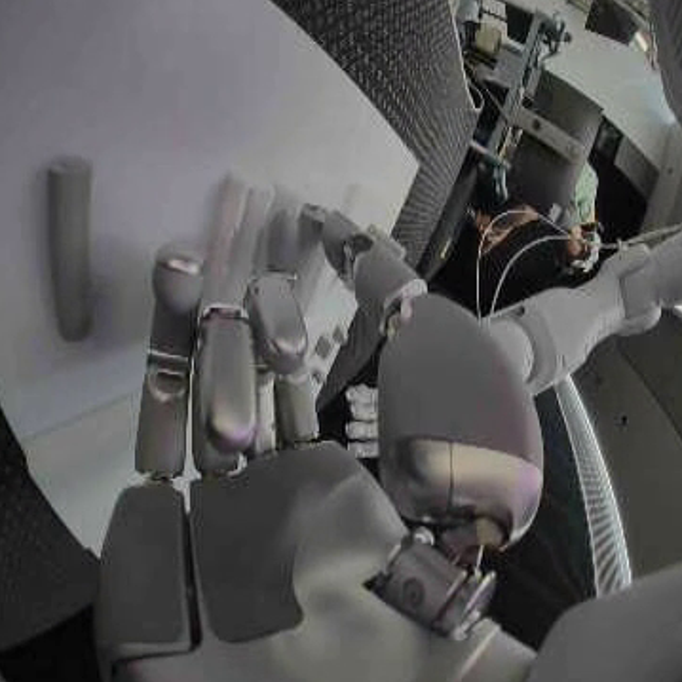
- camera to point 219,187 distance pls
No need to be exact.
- The camera is 10 centimetres from point 219,187.
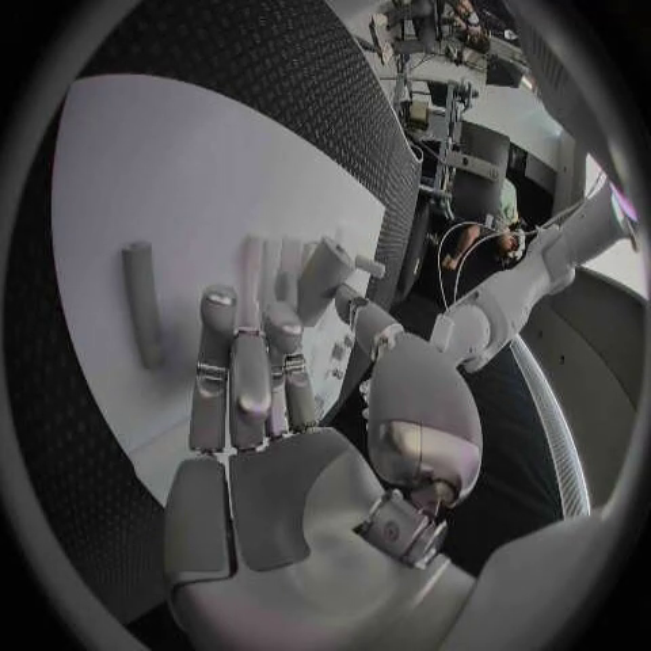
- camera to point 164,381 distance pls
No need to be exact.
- The camera is 9 centimetres from point 164,381.
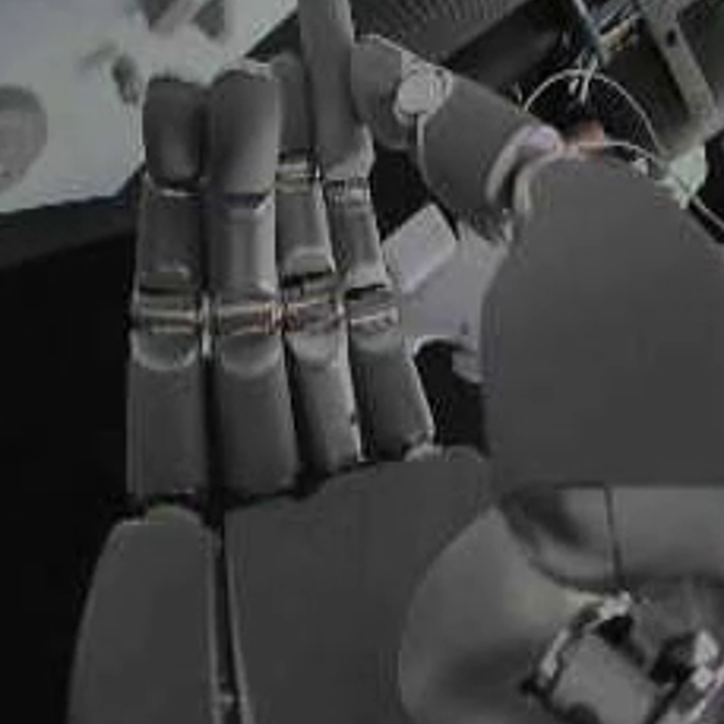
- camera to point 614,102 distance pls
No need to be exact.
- The camera is 91 centimetres from point 614,102.
